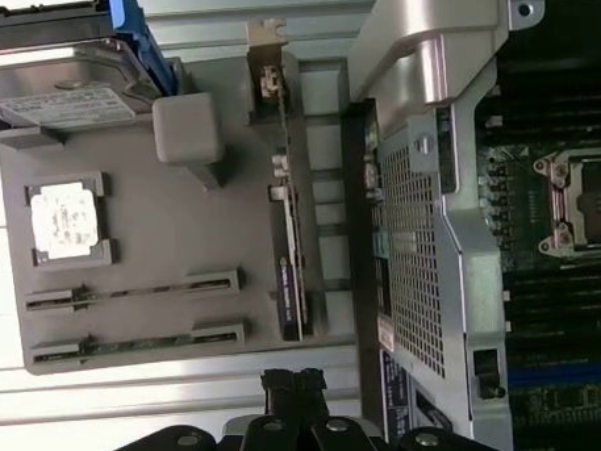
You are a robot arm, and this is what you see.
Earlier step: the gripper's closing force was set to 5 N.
I'd like the distance from the camera to the point at x=360, y=218.
Approximately 36.3 cm
How far does the narrow card at x=293, y=238 lie from the point of view of this shot?
Approximately 29.2 cm
i need the depth for the point at x=337, y=90
Approximately 36.3 cm
Judging from the image, how far is the narrow card at x=293, y=238 from the point at x=360, y=218?
Approximately 8.5 cm
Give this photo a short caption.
Computer parts beside an open chassis
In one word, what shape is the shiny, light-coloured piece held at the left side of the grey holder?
Square
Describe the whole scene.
A grey holder carrying several computer parts sits on a ridged, light-coloured surface. To its right is an open metal computer chassis with a circuit board inside. A dark gripper is visible at the bottom edge.
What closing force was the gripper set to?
5 N
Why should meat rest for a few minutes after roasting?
Resting helps the meat keep its juices when it is cut.
